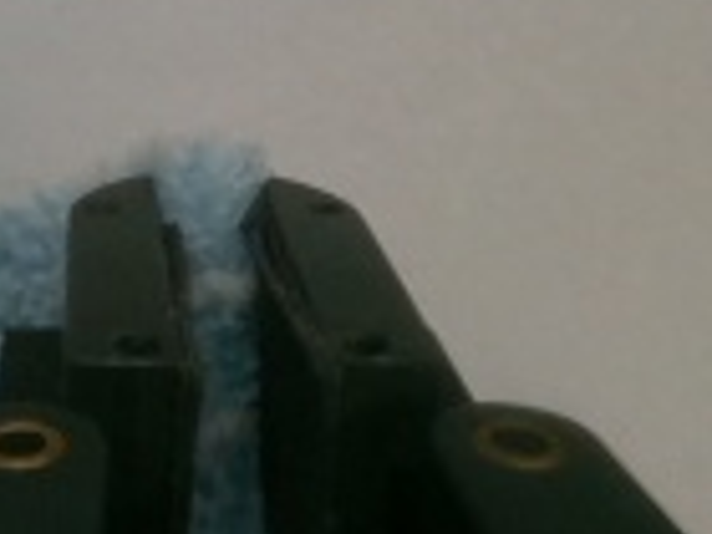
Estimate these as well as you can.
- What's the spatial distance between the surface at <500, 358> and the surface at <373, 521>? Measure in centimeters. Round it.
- Approximately 11cm.
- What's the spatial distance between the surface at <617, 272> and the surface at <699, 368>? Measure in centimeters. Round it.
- Approximately 2cm.
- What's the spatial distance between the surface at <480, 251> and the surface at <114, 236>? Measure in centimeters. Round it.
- Approximately 10cm.
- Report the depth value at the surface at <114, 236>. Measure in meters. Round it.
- Approximately 0.09m.
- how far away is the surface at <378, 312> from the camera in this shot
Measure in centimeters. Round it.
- Approximately 8cm.
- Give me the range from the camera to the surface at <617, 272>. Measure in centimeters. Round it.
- Approximately 19cm.
